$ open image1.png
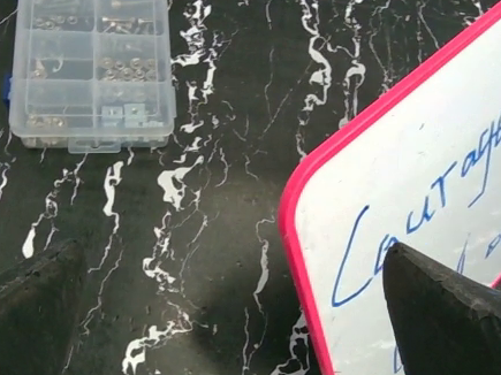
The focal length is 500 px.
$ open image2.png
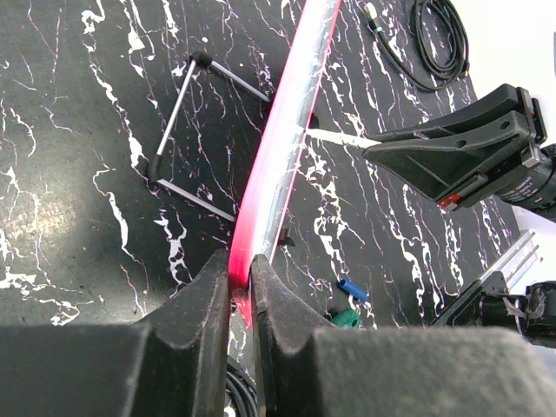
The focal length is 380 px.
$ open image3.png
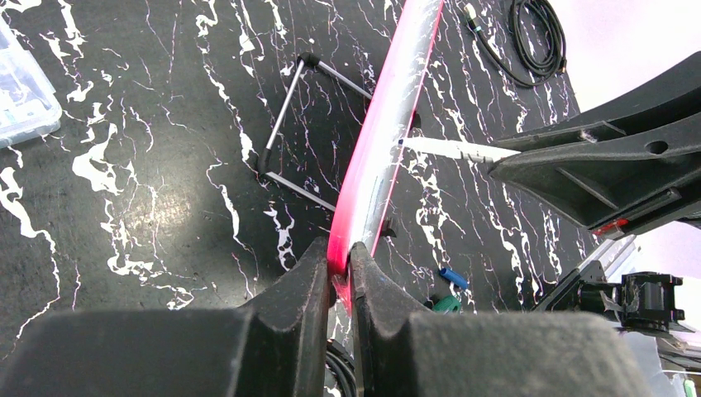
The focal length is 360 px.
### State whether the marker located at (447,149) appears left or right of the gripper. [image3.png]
Right.

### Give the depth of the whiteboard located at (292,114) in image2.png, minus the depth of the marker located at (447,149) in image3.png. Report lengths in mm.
-80 mm.

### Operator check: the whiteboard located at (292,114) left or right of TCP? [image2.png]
Right.

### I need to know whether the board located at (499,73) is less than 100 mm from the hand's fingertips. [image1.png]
Nope.

